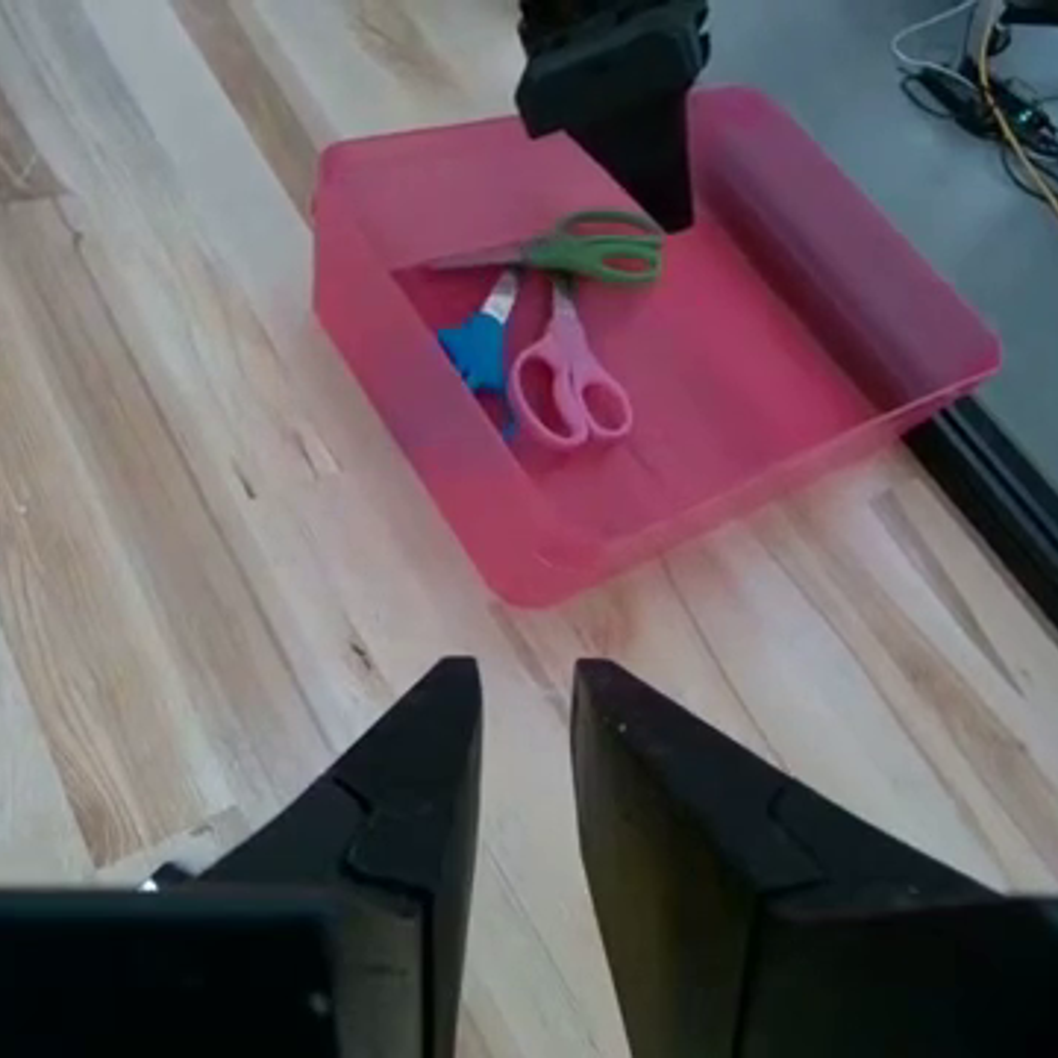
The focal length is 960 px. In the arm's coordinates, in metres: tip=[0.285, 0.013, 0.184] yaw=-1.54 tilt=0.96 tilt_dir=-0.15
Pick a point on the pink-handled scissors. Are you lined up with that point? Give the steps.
Pink-handled scissors: at (559, 377)
Spot straight below the gripper: (293, 973)
Offset right in the picture ≈ 0.090 m
Offset up in the picture ≈ 0.234 m
Picture right, in the arm's axes = (cos(yaw), sin(yaw)) = (cos(-1.54), sin(-1.54)) = (0.031, -1.000)
Picture up, in the arm's axes = (-sin(yaw), cos(yaw)) = (1.000, 0.031)
Move = offset right × picture right + offset up × picture up = 0.090 × (0.031, -1.000) + 0.234 × (1.000, 0.031) = (0.237, -0.083) m
Goal = tip + move = (0.285, 0.013) + (0.237, -0.083) = (0.522, -0.070) m
Length of the move = √(0.237² + (-0.083)²) = 0.251 m
Lined up (within 0.02 m)? 0.251 ≥ 0.02, so no
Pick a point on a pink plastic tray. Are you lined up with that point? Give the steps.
Pink plastic tray: at (800, 342)
Spot straight below the gripper: (293, 973)
Offset right in the picture ≈ 0.228 m
Offset up in the picture ≈ 0.300 m
Picture right, in the arm's axes = (cos(yaw), sin(yaw)) = (cos(-1.54), sin(-1.54)) = (0.031, -1.000)
Picture up, in the arm's axes = (-sin(yaw), cos(yaw)) = (1.000, 0.031)
Move = offset right × picture right + offset up × picture up = 0.228 × (0.031, -1.000) + 0.300 × (1.000, 0.031) = (0.307, -0.219) m
Goal = tip + move = (0.285, 0.013) + (0.307, -0.219) = (0.592, -0.206) m
Length of the move = √(0.307² + (-0.219)²) = 0.377 m
Lined up (within 0.02 m)? 0.377 ≥ 0.02, so no
